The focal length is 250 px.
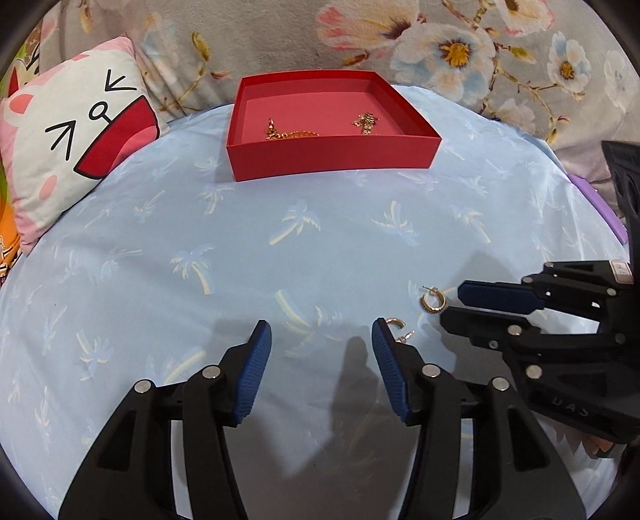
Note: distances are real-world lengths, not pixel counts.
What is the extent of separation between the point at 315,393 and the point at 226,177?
0.24 m

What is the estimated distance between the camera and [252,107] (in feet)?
1.14

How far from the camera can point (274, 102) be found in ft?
1.17

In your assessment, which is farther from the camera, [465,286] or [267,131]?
[267,131]

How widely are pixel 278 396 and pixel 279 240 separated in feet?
0.38

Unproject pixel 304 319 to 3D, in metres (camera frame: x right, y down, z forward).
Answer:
(-0.010, 0.036, 0.145)

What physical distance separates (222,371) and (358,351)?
0.265ft

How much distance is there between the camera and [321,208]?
21.7 cm

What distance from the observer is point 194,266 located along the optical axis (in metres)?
0.17

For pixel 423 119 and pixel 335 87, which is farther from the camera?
pixel 335 87

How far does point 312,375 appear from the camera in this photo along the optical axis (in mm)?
122

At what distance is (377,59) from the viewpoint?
334mm

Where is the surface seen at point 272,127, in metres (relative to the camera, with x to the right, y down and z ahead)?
(-0.067, -0.184, 0.303)

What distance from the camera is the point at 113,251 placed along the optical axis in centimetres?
17.7

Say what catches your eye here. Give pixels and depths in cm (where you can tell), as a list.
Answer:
- gold chain (290,133)
- red box (332,154): 24.3 cm

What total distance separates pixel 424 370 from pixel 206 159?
332 mm

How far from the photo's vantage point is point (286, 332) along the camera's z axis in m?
0.14

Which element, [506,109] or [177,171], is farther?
[506,109]
